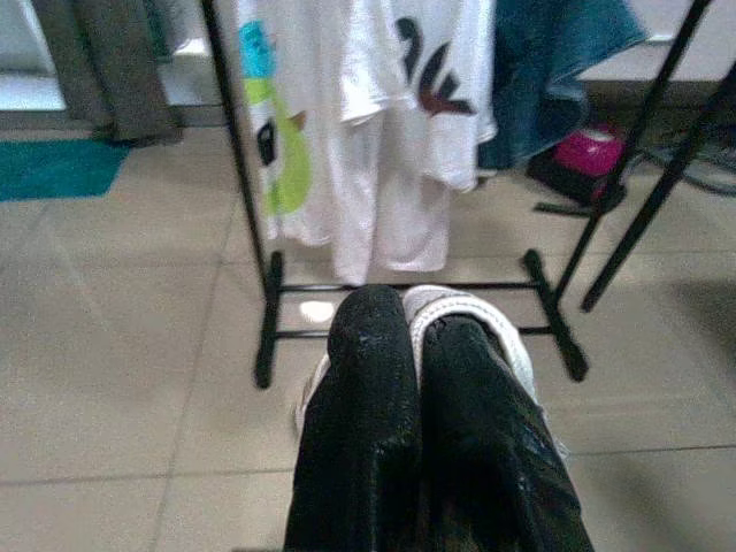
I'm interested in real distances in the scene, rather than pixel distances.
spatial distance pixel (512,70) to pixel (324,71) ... 236 millimeters
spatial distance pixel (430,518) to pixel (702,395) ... 1106 millimeters
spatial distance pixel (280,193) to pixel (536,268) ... 660 millimeters
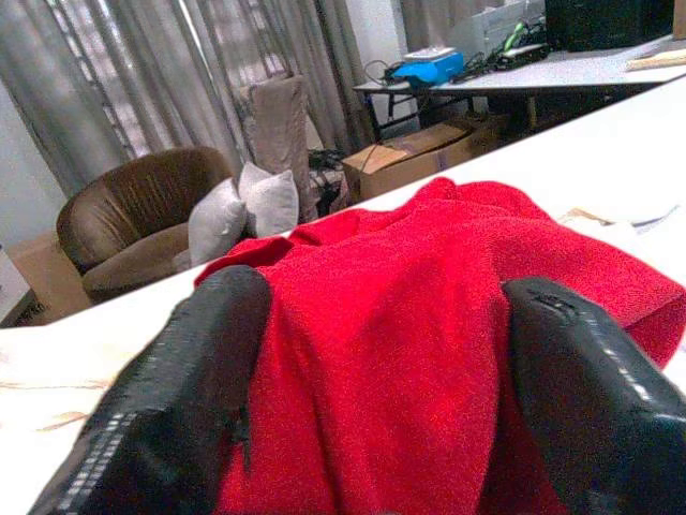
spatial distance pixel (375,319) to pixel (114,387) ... 51 millimeters
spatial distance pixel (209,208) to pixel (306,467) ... 1184 millimeters
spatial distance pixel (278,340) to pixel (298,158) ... 1155 millimeters
